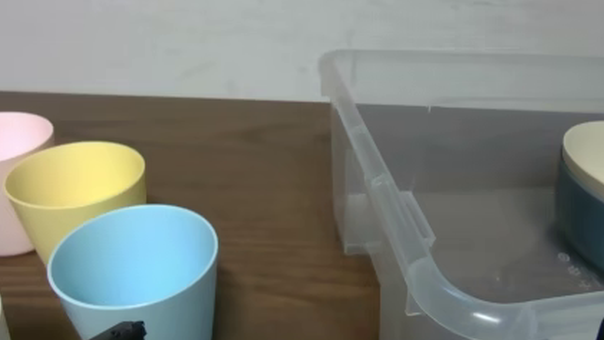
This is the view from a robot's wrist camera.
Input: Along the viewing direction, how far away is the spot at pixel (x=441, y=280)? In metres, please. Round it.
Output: 0.16
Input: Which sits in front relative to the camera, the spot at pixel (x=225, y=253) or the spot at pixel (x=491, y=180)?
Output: spot at pixel (x=225, y=253)
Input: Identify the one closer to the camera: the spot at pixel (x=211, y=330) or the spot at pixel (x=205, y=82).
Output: spot at pixel (x=211, y=330)
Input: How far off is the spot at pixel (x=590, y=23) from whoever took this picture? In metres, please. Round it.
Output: 0.55
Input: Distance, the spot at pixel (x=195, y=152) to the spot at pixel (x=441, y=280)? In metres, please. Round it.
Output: 0.38
